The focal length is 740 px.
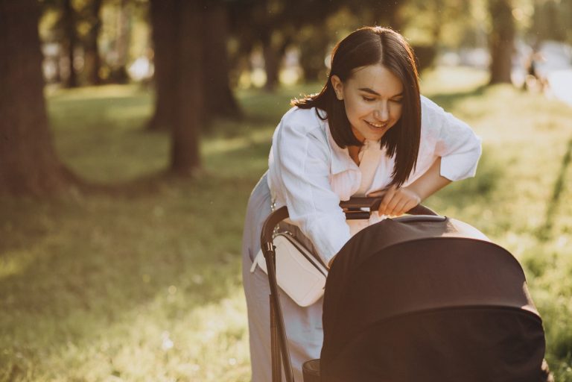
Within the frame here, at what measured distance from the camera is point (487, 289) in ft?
6.97

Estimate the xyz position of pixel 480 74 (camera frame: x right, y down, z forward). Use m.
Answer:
(11.29, -6.78, 43.12)

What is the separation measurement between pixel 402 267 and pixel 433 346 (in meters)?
0.25

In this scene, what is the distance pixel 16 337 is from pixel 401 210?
10.2ft

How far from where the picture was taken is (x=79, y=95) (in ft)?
96.3

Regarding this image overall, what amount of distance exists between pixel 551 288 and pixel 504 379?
11.6 feet

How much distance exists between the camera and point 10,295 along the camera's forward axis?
5785 mm

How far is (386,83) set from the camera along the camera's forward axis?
2.62 meters

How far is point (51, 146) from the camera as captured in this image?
29.1ft

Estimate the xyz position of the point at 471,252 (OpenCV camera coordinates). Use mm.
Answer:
(551, 182, 2197)

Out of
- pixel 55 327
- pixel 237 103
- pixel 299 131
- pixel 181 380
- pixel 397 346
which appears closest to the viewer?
pixel 397 346

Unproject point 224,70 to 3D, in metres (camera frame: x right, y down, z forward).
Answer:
(-1.49, -2.92, 17.97)

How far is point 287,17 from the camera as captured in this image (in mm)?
17344

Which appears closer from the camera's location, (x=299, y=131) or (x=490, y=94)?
(x=299, y=131)

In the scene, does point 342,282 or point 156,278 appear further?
point 156,278

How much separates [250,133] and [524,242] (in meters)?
10.3

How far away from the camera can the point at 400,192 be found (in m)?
2.90

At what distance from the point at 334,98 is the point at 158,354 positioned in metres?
2.49

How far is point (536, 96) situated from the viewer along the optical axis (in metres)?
20.2

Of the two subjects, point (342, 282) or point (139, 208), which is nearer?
point (342, 282)

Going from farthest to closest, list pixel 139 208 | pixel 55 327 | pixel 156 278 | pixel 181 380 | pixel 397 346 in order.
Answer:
pixel 139 208 → pixel 156 278 → pixel 55 327 → pixel 181 380 → pixel 397 346

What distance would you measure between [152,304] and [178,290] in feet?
1.26

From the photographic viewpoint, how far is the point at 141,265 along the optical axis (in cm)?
678
